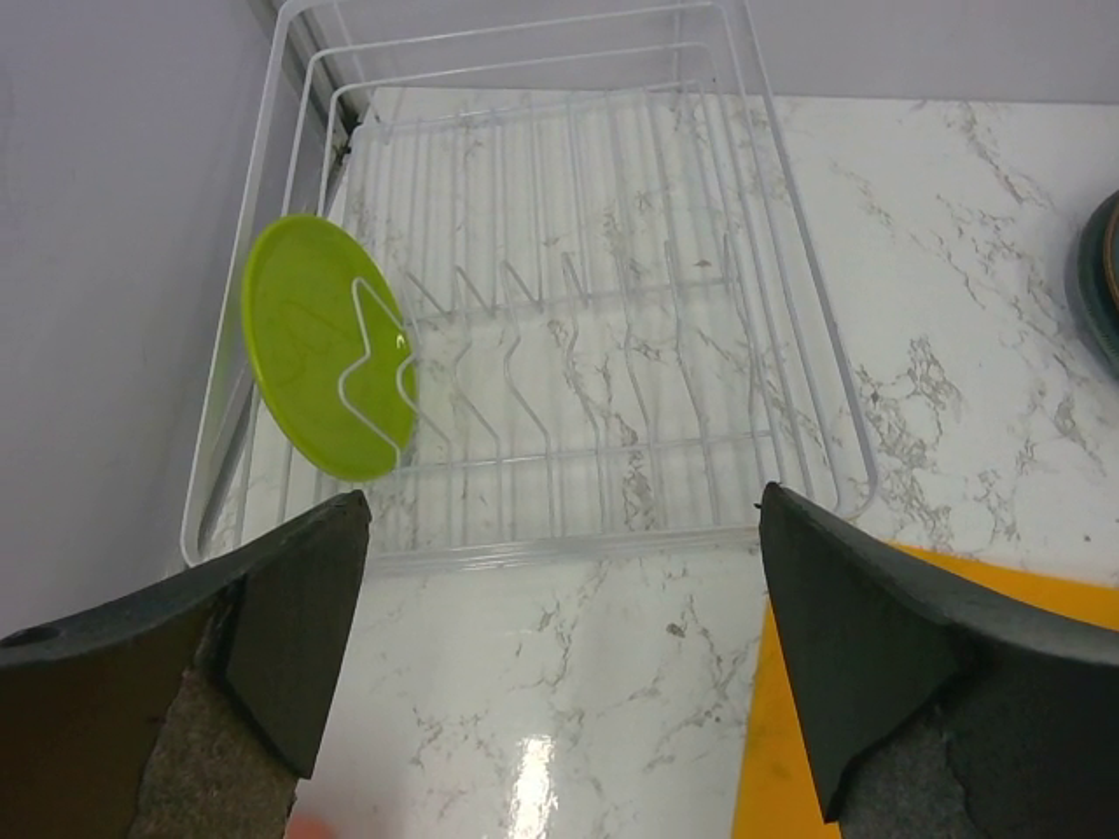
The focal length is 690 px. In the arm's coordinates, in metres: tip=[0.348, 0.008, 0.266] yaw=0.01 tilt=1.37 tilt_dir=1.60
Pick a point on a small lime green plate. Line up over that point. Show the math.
Small lime green plate: pixel (301, 322)
Where the gripper would land: (608, 674)
Offset right in the picture ≈ -0.148 m
Offset up in the picture ≈ 0.156 m
Picture right, in the arm's axes = (cos(yaw), sin(yaw)) = (cos(0.01), sin(0.01)) = (1.000, 0.010)
Picture up, in the arm's axes = (-sin(yaw), cos(yaw)) = (-0.010, 1.000)
Move = offset right × picture right + offset up × picture up = -0.148 × (1.000, 0.010) + 0.156 × (-0.010, 1.000) = (-0.150, 0.155) m
Target = tip + move = (0.348, 0.008) + (-0.150, 0.155) = (0.198, 0.163) m
Distance to move = √((-0.150)² + 0.155²) = 0.216 m
Lined up before moving (within 0.02 m)? 0.216 ≥ 0.02, so no
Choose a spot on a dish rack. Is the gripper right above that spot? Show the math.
Dish rack: pixel (569, 196)
Where the gripper would land: (608, 674)
Offset right in the picture ≈ -0.021 m
Offset up in the picture ≈ 0.340 m
Picture right, in the arm's axes = (cos(yaw), sin(yaw)) = (cos(0.01), sin(0.01)) = (1.000, 0.010)
Picture up, in the arm's axes = (-sin(yaw), cos(yaw)) = (-0.010, 1.000)
Move = offset right × picture right + offset up × picture up = -0.021 × (1.000, 0.010) + 0.340 × (-0.010, 1.000) = (-0.024, 0.340) m
Target = tip + move = (0.348, 0.008) + (-0.024, 0.340) = (0.324, 0.348) m
Distance to move = √((-0.024)² + 0.340²) = 0.341 m
Lined up (within 0.02 m)? 0.341 ≥ 0.02, so no
